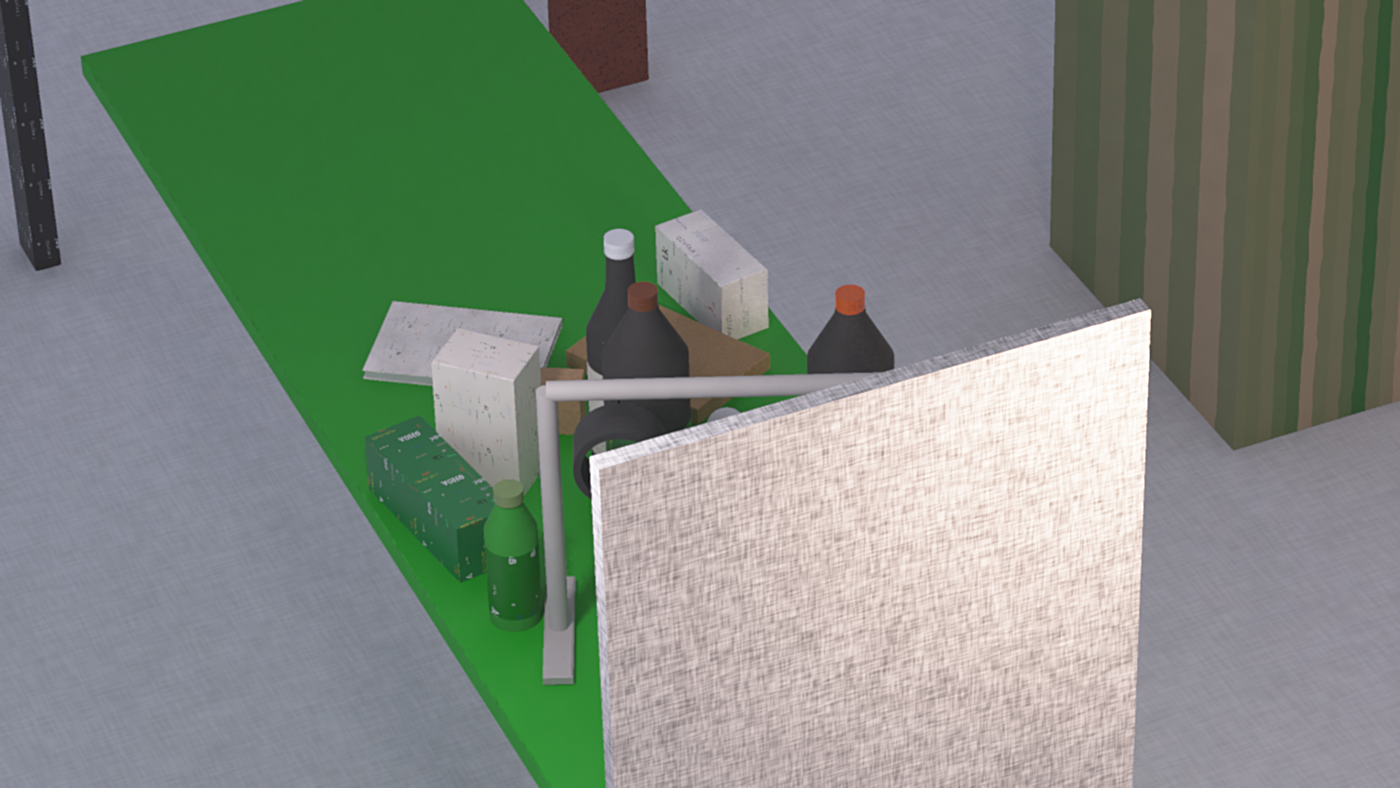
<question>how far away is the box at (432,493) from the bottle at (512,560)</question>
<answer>0.17 m</answer>
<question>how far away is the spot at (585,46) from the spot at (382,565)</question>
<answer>1.17 m</answer>
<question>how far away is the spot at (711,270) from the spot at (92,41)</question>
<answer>2.51 m</answer>
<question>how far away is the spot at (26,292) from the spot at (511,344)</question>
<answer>2.12 m</answer>
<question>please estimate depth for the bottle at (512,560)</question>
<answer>4.76 m</answer>
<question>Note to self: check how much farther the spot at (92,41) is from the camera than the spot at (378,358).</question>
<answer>2.28 m</answer>
